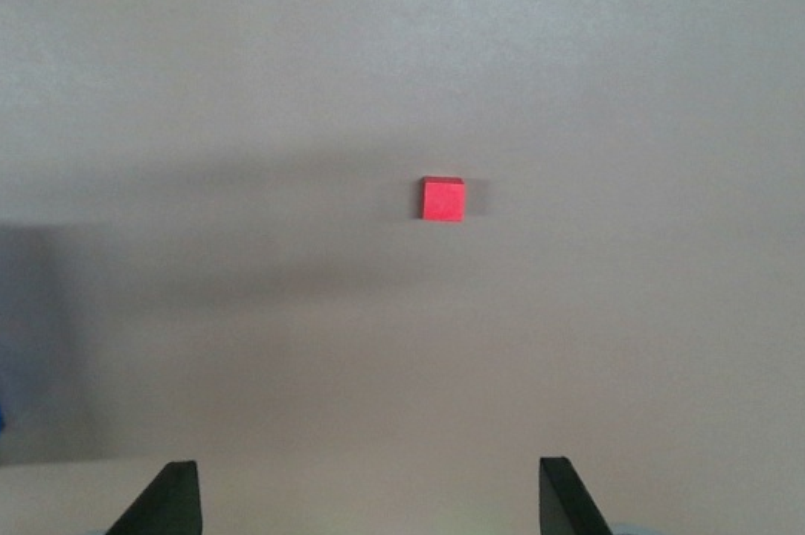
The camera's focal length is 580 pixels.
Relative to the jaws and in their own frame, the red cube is 4.5 cm to the right, 7.9 cm up and 36.3 cm forward.
